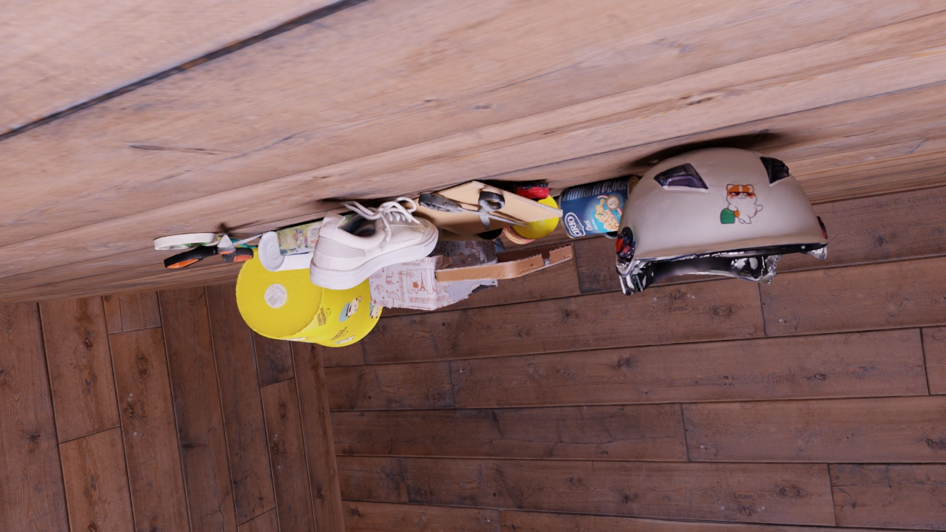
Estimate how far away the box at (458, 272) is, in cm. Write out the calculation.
Opposite edges: (397, 308), (567, 244)
Actual span parallel to the image plane ≈ 26.5 cm
Apparent span = √((567 − 397)² + (308 − 244)²) = 182 px
Focal length ≈ 680 px
Distance = focal length × actual span ÷ apparent span = 680 × 26.5 ÷ 182 = 99.0 cm
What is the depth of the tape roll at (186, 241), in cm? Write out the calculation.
Opposite edges: (154, 243), (218, 238)
Actual span parallel to the image plane ≈ 9.3 cm
Apparent span = √((218 − 154)² + (243 − 238)²) = 64 px
Distance = focal length × actual span ÷ apparent span = 680 × 9.3 ÷ 64 = 98.8 cm
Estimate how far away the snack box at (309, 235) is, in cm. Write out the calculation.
Opposite edges: (278, 245), (373, 223)
Actual span parallel to the image plane ≈ 15.1 cm
Apparent span = √((373 − 278)² + (245 − 223)²) = 98 px
Distance = focal length × actual span ÷ apparent span = 680 × 15.1 ÷ 98 = 104.8 cm
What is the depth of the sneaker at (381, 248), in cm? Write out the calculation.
Opposite edges: (310, 279), (436, 227)
Actual span parallel to the image plane ≈ 17.4 cm
Apparent span = √((436 − 310)² + (279 − 227)²) = 136 px
Distance = focal length × actual span ÷ apparent span = 680 × 17.4 ÷ 136 = 87.0 cm
